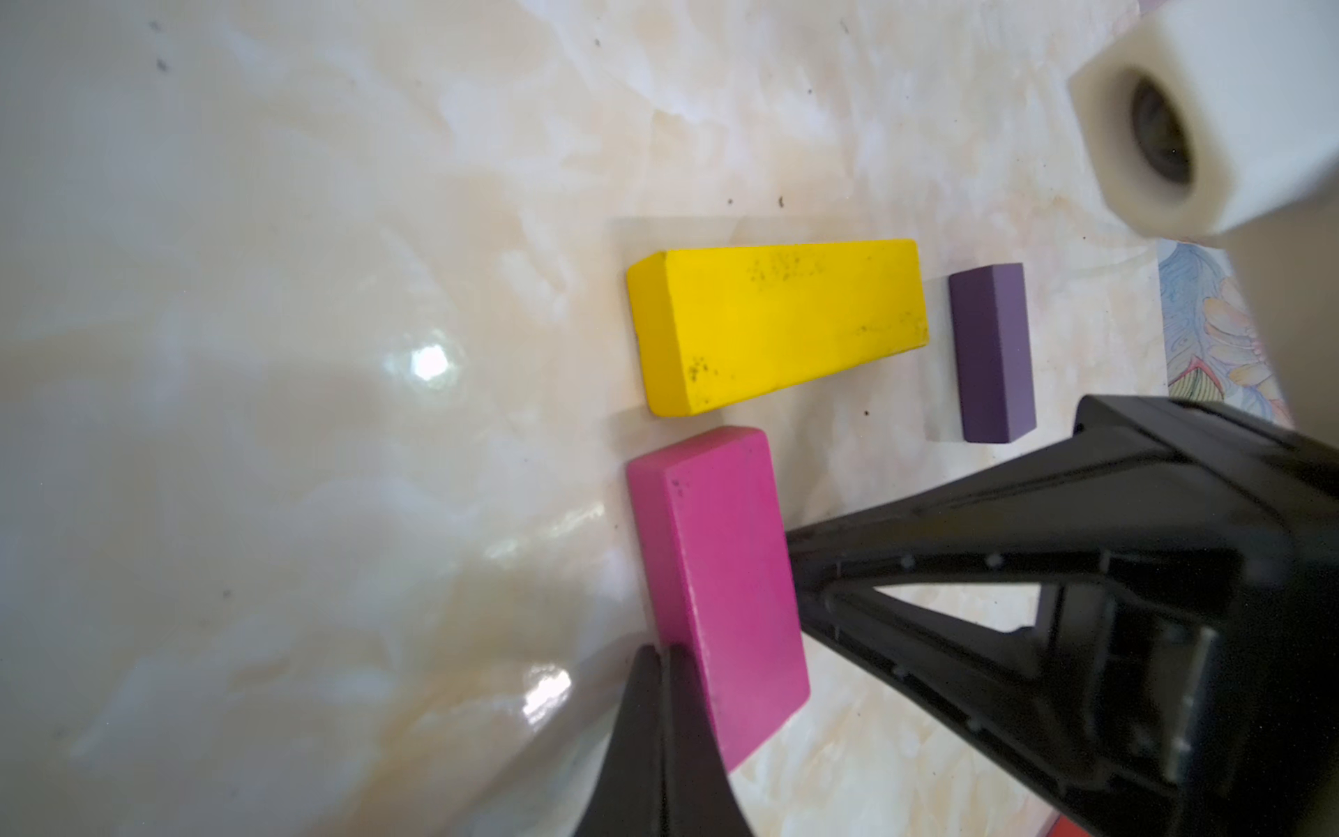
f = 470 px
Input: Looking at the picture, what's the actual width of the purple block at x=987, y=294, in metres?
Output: Approx. 0.027 m
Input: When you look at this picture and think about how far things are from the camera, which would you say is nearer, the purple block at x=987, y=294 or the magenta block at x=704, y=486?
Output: The magenta block
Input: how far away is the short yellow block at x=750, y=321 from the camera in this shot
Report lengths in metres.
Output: Approx. 0.097 m
